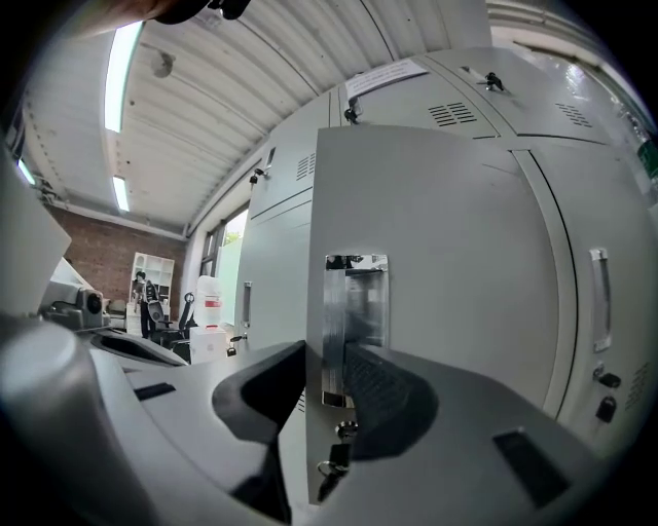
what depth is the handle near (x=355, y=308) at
Approx. 10.3cm
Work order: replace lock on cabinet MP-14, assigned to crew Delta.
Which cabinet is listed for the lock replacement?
MP-14
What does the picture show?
A gripper with dark fingertips is at the recessed handle of a grey cabinet door in a room with a white ribbed ceiling and a brick wall.
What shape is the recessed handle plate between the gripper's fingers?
It is a tall, upright rectangle.
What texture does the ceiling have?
Ribbed, with parallel ridges
